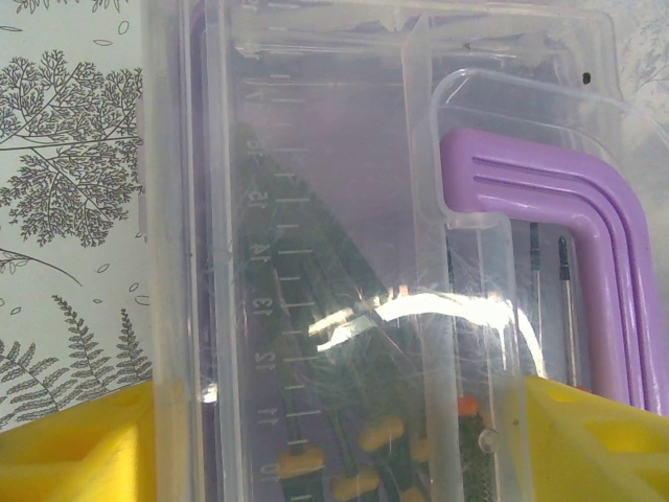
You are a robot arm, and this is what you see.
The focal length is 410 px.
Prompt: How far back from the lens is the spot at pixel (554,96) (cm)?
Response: 25.2 cm.

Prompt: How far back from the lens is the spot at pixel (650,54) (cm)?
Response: 28.0 cm.

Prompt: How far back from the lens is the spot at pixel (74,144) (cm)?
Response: 17.9 cm.

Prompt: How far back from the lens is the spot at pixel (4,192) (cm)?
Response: 17.1 cm.

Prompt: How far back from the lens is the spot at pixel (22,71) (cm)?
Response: 17.5 cm.

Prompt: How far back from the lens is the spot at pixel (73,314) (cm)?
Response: 17.5 cm.

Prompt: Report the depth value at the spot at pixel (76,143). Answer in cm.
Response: 17.9 cm.

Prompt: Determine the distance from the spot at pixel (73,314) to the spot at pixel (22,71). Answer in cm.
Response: 10.8 cm.

